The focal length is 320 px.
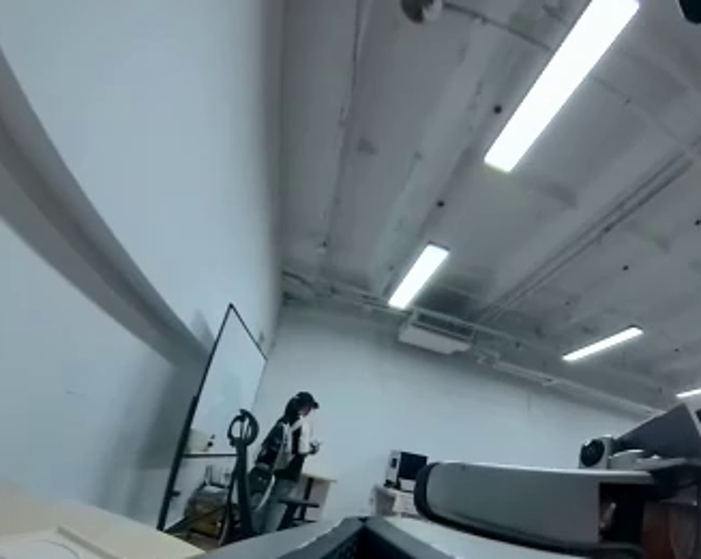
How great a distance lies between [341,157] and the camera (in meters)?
2.438

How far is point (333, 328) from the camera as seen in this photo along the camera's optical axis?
179.85 inches

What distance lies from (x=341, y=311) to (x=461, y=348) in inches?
70.85

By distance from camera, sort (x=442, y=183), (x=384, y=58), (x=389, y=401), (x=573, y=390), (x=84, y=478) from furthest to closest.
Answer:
(x=573, y=390), (x=389, y=401), (x=442, y=183), (x=384, y=58), (x=84, y=478)

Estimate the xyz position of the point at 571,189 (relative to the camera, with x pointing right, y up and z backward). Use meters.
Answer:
(1.873, 0.853, -2.486)

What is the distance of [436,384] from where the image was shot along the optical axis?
444.3 cm

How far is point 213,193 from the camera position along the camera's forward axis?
5.251 feet

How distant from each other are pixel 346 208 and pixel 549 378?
4.121 metres

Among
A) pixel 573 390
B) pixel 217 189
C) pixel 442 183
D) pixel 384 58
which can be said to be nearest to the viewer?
pixel 217 189

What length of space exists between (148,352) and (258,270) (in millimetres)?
1450

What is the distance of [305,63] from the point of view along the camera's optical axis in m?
1.938

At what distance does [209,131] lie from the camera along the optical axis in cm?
136.2

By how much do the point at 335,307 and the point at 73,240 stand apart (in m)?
3.847

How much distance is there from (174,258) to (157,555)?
117.1cm

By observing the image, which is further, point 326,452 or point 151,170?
point 326,452

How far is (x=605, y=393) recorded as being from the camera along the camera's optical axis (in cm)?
457.2

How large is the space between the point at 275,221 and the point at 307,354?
2.007 m

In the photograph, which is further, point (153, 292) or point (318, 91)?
point (318, 91)

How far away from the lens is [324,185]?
282.2cm

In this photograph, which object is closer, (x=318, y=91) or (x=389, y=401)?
(x=318, y=91)

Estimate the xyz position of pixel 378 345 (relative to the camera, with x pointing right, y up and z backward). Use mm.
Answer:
(401, -951, -4568)

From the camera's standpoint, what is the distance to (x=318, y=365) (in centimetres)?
426.6

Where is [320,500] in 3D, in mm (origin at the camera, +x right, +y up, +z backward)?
(-401, -2679, -3344)
